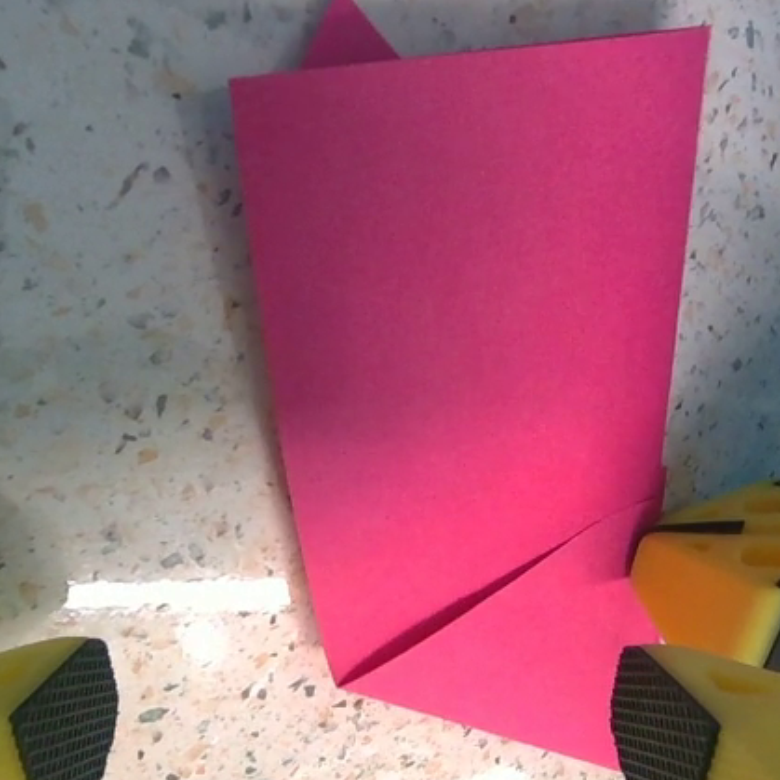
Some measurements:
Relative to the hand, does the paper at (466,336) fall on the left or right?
right
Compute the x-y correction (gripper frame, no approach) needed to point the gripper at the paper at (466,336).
right: 17 mm and up: 26 mm
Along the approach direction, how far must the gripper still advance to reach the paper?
~52 mm
